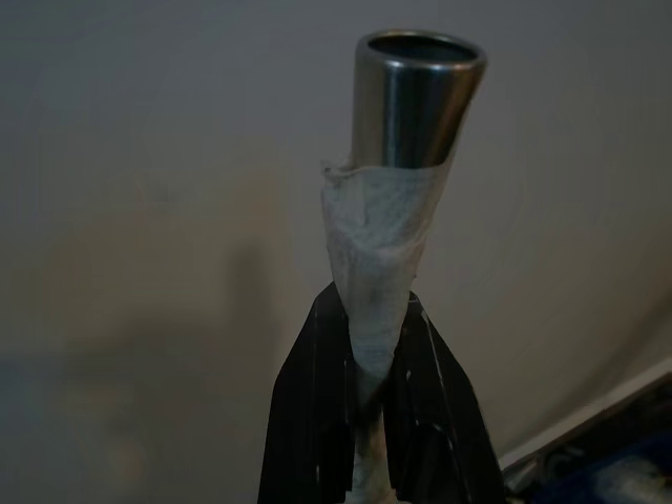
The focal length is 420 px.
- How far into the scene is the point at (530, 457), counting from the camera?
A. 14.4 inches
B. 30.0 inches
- B. 30.0 inches
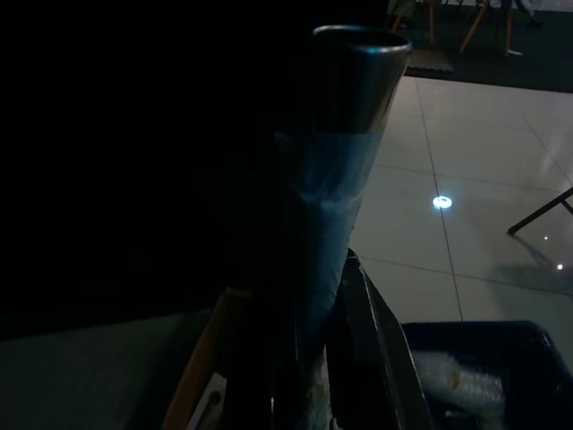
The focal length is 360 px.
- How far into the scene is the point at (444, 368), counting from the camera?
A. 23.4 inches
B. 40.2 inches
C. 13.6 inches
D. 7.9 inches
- A. 23.4 inches
